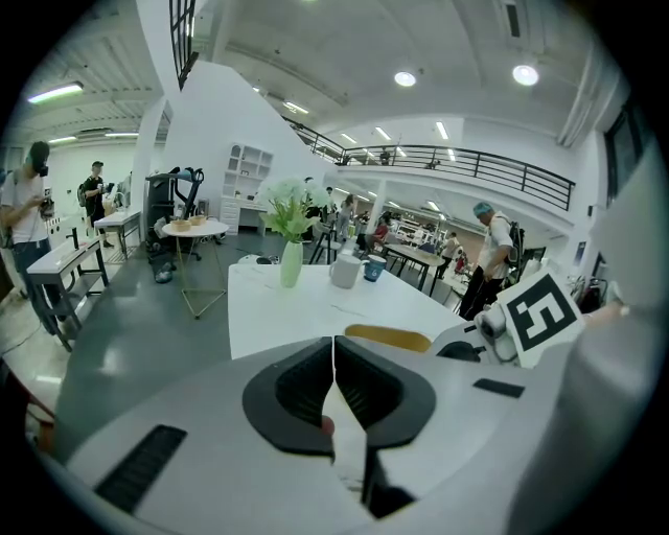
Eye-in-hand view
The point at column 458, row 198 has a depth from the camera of 11 ft.
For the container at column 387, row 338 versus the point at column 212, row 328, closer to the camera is the container at column 387, row 338.
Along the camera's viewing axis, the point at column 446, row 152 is 11 ft out.
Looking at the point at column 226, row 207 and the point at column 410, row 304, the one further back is the point at column 226, row 207.
